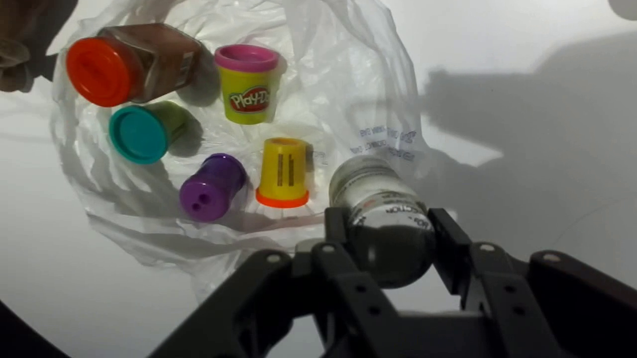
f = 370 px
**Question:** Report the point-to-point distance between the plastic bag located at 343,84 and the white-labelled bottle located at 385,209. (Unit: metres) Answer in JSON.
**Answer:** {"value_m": 0.168}

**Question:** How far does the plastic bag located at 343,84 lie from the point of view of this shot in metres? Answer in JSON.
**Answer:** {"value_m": 0.291}

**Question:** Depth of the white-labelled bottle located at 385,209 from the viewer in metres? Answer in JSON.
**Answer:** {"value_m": 0.148}

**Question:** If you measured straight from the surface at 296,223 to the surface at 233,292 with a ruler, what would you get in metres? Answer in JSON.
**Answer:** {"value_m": 0.275}

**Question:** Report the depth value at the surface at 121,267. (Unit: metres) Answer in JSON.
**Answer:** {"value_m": 0.465}

